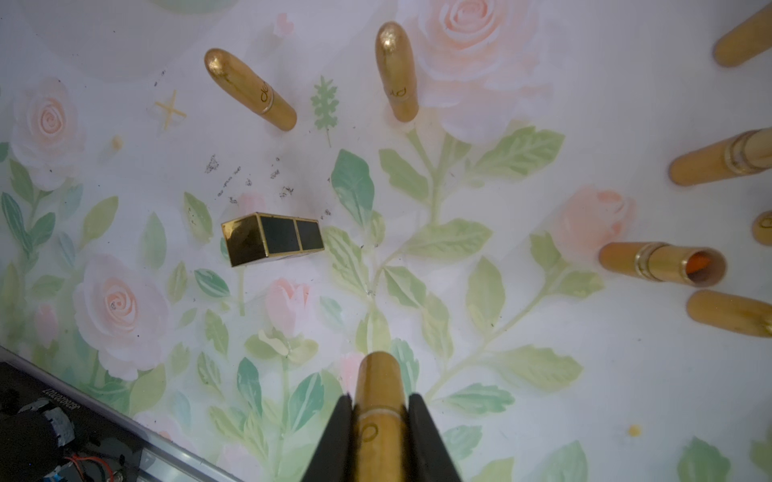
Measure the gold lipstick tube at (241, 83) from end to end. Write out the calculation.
True size: about 7.0 cm
Edge pixels: (206, 52), (292, 127)
Apparent size = sqrt((292 - 206)^2 + (127 - 52)^2) = 114 px
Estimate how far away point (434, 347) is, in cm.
20.1
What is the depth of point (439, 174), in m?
0.19
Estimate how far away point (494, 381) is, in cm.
19.4
